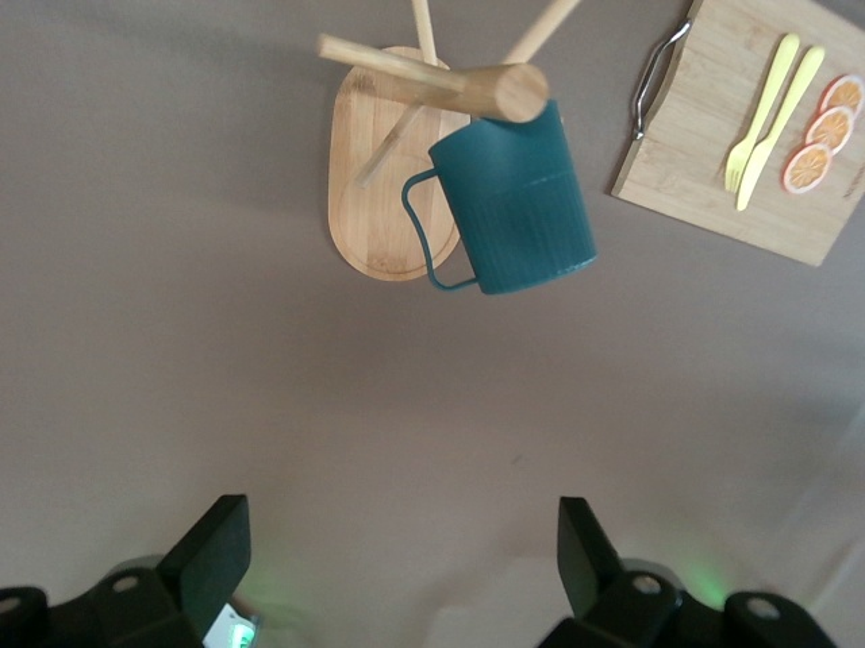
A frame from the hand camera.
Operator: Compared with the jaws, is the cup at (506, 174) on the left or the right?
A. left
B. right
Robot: B. right
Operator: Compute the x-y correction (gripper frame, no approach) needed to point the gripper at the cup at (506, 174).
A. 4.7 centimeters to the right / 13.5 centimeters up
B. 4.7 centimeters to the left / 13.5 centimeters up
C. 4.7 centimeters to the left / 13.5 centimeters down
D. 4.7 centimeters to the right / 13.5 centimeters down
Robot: A. 4.7 centimeters to the right / 13.5 centimeters up
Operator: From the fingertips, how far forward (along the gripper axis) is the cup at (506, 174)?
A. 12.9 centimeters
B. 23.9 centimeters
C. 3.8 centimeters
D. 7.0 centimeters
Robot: A. 12.9 centimeters
